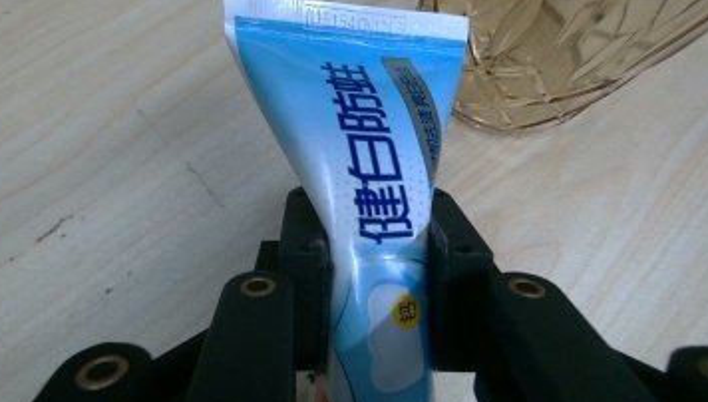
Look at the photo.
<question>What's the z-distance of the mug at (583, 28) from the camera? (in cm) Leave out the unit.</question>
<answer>11.0</answer>
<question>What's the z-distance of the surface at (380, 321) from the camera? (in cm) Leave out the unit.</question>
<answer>7.9</answer>
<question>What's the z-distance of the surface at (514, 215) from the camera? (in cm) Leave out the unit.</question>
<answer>15.1</answer>
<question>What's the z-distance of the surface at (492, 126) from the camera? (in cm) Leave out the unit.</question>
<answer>15.3</answer>
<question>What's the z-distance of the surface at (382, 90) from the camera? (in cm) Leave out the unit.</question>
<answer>8.7</answer>
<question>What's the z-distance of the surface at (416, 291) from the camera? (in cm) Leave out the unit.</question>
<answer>8.1</answer>
